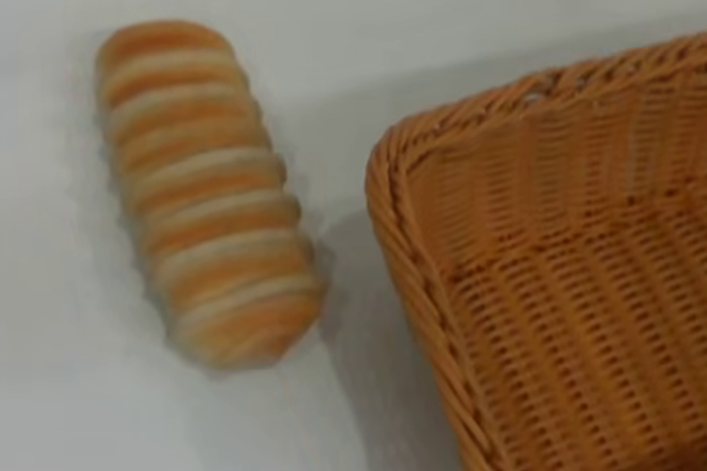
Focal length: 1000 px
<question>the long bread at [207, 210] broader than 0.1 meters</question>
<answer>no</answer>
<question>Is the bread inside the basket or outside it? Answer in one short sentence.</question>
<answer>The bread is outside the basket.</answer>
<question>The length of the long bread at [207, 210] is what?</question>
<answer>That's around 0.144 meters.</answer>
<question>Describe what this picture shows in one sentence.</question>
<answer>A long, ridged golden-brown bread lies on a pale surface to the left of a brown woven basket.</answer>
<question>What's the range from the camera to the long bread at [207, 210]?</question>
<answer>Roughly 0.380 meters from the viewpoint.</answer>
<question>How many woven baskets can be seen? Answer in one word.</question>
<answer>One</answer>
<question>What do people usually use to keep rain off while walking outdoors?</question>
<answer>An umbrella</answer>
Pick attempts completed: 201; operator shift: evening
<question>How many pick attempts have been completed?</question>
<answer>201 pick attempts</answer>
